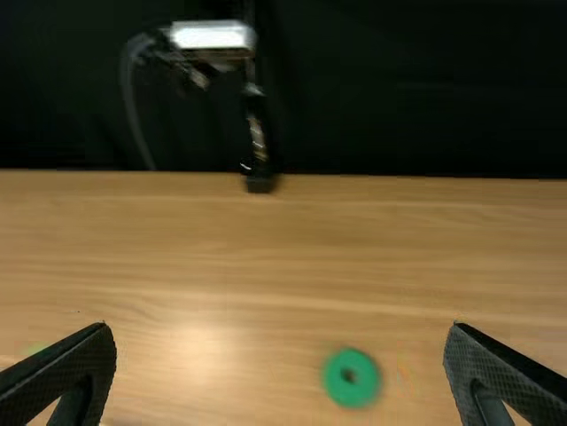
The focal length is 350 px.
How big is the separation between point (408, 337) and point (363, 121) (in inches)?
15.41

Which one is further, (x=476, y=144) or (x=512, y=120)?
(x=476, y=144)

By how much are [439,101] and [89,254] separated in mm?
618

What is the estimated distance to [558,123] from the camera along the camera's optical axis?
54.9 cm

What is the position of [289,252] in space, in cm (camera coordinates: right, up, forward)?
(1.6, -5.3, 48.6)

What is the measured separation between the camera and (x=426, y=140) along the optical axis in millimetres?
624

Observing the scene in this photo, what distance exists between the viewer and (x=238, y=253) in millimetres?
496

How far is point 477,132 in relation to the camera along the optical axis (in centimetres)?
59.1

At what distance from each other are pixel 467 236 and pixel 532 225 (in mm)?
90

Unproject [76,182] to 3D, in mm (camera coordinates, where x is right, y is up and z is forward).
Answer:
(-386, 62, 654)

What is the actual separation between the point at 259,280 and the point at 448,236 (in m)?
0.27

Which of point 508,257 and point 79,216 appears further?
point 79,216

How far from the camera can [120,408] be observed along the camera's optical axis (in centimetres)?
37.7

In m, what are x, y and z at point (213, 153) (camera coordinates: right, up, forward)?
(-0.140, 0.132, 0.743)

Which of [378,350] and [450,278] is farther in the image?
[450,278]

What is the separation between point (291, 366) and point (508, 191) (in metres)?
0.41

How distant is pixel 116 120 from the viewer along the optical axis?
704 millimetres

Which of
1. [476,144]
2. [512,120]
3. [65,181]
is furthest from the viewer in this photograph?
[65,181]

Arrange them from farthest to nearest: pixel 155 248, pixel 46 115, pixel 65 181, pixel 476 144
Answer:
pixel 46 115
pixel 65 181
pixel 476 144
pixel 155 248

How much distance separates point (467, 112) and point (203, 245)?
1.586 feet

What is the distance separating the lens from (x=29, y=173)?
27.24 inches

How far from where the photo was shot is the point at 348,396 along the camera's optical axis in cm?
34.0

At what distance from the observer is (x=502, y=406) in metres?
0.08
